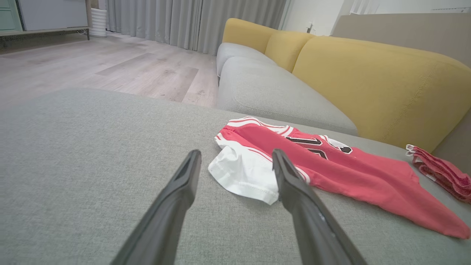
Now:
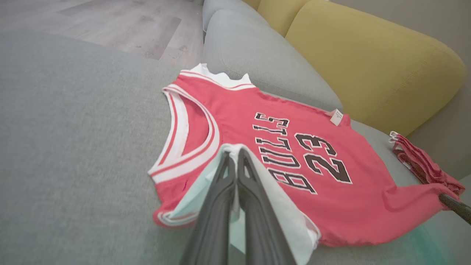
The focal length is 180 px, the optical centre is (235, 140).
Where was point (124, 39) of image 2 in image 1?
[150, 89]
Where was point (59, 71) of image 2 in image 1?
[102, 114]
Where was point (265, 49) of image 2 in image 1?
[273, 84]
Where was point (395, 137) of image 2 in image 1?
[412, 150]
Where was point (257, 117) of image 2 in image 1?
moved
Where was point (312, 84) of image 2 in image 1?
[321, 109]
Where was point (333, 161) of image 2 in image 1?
moved
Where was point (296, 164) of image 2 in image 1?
moved
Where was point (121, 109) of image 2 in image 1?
[149, 139]
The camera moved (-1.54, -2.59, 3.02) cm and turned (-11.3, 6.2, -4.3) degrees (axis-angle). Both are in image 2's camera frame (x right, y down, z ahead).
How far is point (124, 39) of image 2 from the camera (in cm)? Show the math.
In image 1: (150, 89)
Lens distortion: small
With the camera's turn undone = (150, 89) rotated by (11.3, -6.2, 4.3) degrees = (122, 35)
Shift in y = 35 - 39 = -4 px, too small to triangulate
Estimated depth: about 115.6 cm
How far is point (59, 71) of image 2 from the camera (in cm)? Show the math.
In image 1: (102, 114)
Lens distortion: too large to triangulate
Estimated depth: about 23.1 cm
